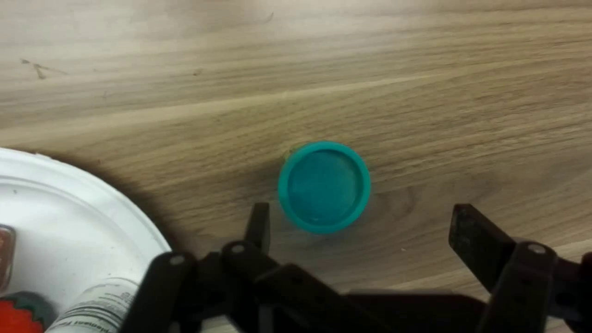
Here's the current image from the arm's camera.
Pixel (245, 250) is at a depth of 113 mm.
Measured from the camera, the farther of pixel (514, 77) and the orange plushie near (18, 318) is pixel (514, 77).
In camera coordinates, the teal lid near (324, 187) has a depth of 187 mm.
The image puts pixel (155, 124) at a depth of 213 mm.
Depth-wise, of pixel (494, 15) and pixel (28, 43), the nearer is pixel (28, 43).
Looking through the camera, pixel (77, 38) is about 198 mm away.
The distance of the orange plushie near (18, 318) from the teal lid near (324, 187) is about 192 mm.
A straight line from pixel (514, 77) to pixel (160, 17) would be 242 mm long.
